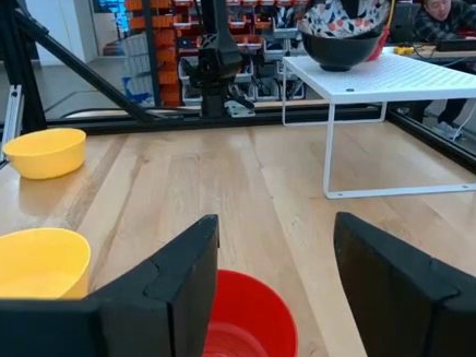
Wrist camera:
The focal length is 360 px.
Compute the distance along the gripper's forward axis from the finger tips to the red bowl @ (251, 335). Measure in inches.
4.2 in
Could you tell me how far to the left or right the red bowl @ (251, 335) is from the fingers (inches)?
0.1 in to the left
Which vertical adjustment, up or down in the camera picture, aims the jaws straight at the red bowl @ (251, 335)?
down
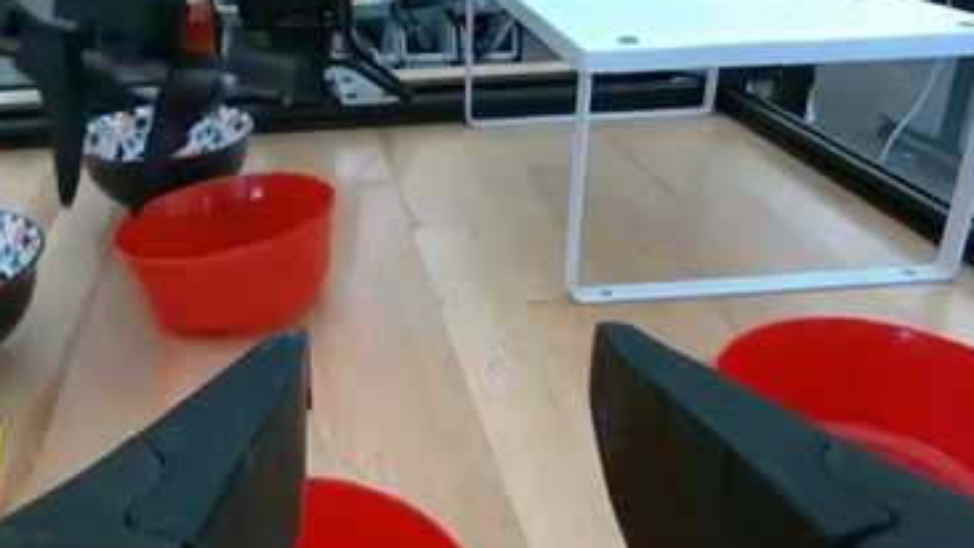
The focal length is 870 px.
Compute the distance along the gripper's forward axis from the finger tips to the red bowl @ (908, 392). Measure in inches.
7.6 in
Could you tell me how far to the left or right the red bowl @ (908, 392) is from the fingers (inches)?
7.9 in to the right
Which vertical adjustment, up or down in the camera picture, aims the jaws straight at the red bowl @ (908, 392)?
down
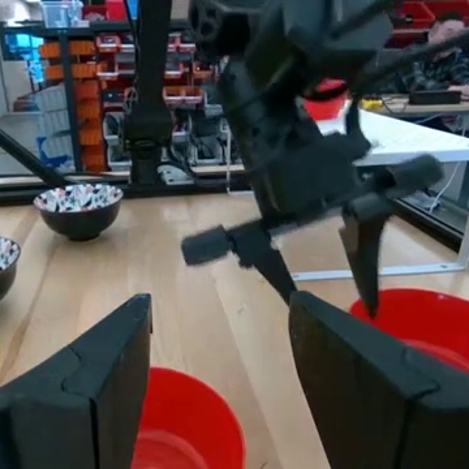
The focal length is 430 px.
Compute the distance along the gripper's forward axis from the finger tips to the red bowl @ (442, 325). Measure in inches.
7.7 in
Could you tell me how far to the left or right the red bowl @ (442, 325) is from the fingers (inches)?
7.9 in to the right
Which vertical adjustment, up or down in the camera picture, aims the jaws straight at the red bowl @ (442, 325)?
down
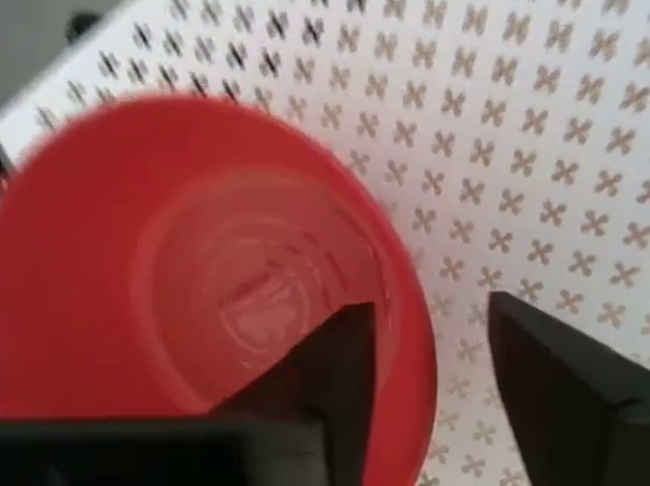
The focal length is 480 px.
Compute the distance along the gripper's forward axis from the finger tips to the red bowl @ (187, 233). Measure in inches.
1.5 in
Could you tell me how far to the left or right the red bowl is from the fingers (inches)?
2.7 in to the left
